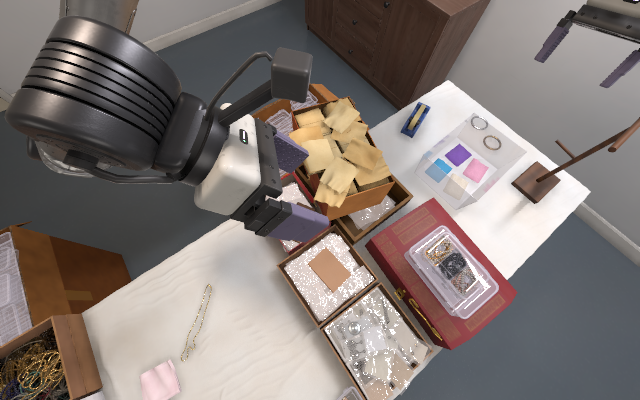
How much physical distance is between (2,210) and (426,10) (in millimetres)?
2999

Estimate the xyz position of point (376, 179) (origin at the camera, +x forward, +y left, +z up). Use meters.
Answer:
(0.691, -0.159, 0.058)

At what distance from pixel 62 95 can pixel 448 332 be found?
2.711 ft

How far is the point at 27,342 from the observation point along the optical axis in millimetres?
682

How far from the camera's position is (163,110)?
0.559 ft

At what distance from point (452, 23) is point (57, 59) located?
181.8 cm

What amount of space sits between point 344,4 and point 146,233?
218.8 cm

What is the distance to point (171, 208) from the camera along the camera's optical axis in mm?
1693

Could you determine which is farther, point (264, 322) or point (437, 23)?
point (437, 23)

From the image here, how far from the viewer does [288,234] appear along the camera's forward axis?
0.233 metres

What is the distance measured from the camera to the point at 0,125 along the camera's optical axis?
1925 mm

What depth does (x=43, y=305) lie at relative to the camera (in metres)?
0.923

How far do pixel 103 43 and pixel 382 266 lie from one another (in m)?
0.794

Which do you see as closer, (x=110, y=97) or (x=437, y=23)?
(x=110, y=97)

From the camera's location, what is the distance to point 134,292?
30.55 inches

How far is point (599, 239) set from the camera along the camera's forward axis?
1.685 metres

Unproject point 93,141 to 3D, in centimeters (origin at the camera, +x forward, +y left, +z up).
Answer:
(13.7, 12.7, 3.3)

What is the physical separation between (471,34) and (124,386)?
97.43 inches

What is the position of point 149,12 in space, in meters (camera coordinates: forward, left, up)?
(2.067, 1.434, 1.577)

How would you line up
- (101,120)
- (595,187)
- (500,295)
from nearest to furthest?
(101,120)
(500,295)
(595,187)

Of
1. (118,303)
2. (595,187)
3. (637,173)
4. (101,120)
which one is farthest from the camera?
(595,187)

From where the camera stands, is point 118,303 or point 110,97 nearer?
point 110,97

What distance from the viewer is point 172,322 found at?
74.8 centimetres
